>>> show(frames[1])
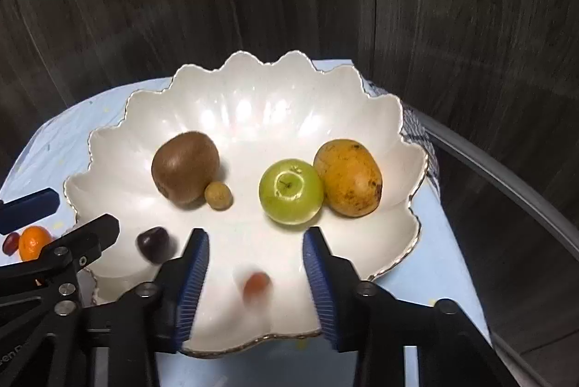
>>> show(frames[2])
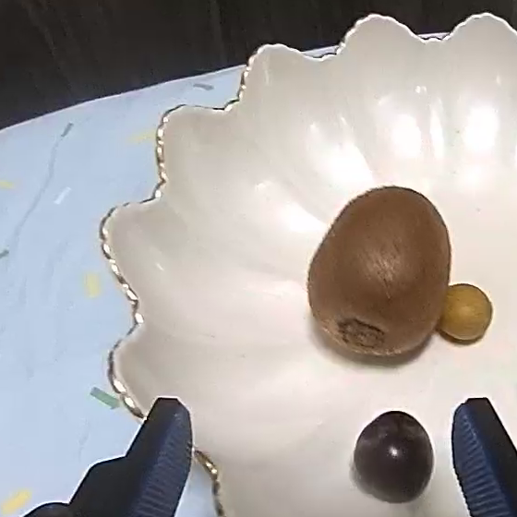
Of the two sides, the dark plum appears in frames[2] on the right.
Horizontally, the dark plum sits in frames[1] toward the left.
